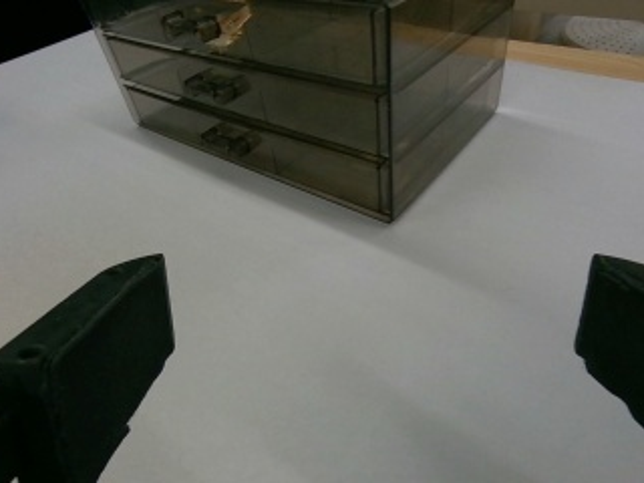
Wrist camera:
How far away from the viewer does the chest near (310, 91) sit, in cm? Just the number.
20.2
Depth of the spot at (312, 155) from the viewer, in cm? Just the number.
22.9
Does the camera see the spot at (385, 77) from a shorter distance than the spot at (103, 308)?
no
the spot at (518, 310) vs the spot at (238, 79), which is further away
spot at (238, 79)
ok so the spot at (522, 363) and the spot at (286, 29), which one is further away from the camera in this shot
spot at (286, 29)
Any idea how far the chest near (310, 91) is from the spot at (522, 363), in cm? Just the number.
14.5
